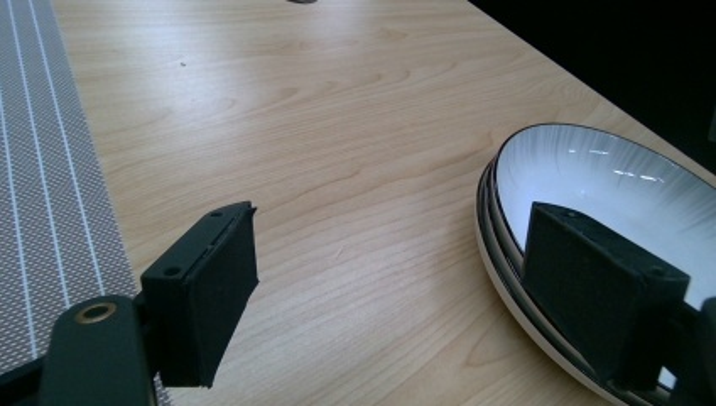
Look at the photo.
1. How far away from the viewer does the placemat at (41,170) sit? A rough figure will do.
around 7 in
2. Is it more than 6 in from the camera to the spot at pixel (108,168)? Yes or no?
yes
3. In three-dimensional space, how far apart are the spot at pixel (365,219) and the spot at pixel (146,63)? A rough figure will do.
around 8 in
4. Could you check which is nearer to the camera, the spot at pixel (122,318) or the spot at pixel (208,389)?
the spot at pixel (122,318)
